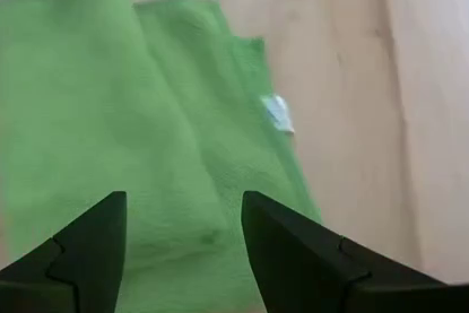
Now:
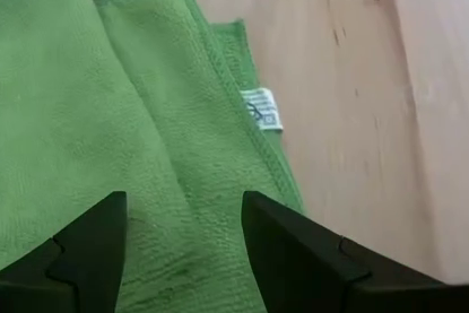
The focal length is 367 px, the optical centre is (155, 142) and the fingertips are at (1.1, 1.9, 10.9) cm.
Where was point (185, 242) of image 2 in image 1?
[210, 216]
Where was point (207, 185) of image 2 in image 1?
[230, 170]
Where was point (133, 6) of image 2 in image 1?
[170, 16]
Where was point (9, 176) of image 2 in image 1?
[60, 151]
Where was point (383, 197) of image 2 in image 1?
[376, 195]
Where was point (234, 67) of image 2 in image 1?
[254, 76]
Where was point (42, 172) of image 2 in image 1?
[90, 148]
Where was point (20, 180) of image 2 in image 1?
[71, 154]
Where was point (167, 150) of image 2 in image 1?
[196, 141]
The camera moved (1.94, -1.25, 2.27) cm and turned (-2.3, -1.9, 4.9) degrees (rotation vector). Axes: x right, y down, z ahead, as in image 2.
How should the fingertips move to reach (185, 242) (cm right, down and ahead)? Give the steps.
Match in image 1: (210, 216)
Lens distortion: small
Without the rotation = (210, 216) rotated by (2.3, 1.9, -4.9) degrees = (228, 196)
Parallax in y = 196 - 242 = -46 px
Pixels from centre = 196 - 142 = 54 px
Depth = (focal length * move down - pixels from centre * move ahead) / parallax = (367 * (-1.25) - 54 * 2.27) / (-46) = (-458.75 - 122.58) / (-46) = -581.33 / (-46) = 12.6 cm
Right of the camera = (x - centre x) * depth / focal length = (185 - 155) * 12.6 / 367 = 1.0 cm
Down from the camera = (y - centre y) * depth / focal length = (242 - 142) * 12.6 / 367 = 3.4 cm
From the fingertips = (right, down, depth) - fingertips = (1.0, 3.4, 12.6) - (1.1, 1.9, 10.9) = (-0.1, 1.5, 1.7) cm
If I closed now, would that point be between the fingertips? no
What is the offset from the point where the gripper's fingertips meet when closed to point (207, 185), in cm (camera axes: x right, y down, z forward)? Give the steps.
Match in image 1: (230, 170)
Lens distortion: small
Without the rotation = (230, 170) rotated by (2.3, 1.9, -4.9) degrees = (244, 148)
Parallax in x = 244 - 207 = 37 px
Pixels from centre = 244 - 155 = 89 px
Depth = (focal length * move right - pixels from centre * move ahead) / parallax = (367 * 1.94 - 89 * 2.27) / 37 = (711.98 - 202.03) / 37 = 509.95 / 37 = 13.8 cm
Right of the camera = (x - centre x) * depth / focal length = (207 - 155) * 13.8 / 367 = 2.0 cm
Down from the camera = (y - centre y) * depth / focal length = (185 - 142) * 13.8 / 367 = 1.6 cm
From the fingertips = (right, down, depth) - fingertips = (2.0, 1.6, 13.8) - (1.1, 1.9, 10.9) = (0.9, -0.3, 2.9) cm
If I closed now, would that point be between the fingertips? no
